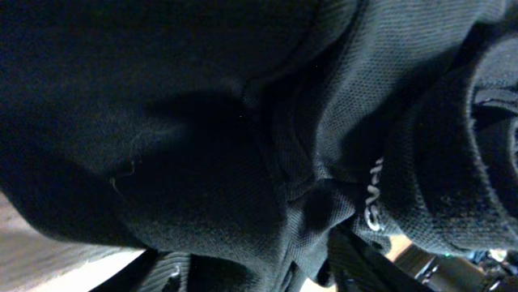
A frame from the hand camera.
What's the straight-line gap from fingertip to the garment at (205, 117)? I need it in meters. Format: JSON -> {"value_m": 0.051}
